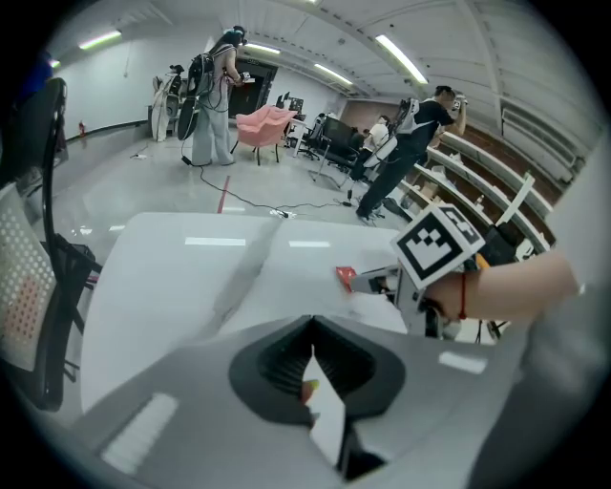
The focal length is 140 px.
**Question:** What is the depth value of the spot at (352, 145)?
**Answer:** 3.081 m

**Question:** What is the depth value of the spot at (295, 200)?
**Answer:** 1.414 m

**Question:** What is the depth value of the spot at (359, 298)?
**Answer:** 0.290 m

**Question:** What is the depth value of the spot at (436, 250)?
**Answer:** 0.110 m

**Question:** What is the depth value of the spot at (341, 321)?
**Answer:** 0.088 m

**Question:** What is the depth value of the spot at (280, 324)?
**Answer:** 0.083 m

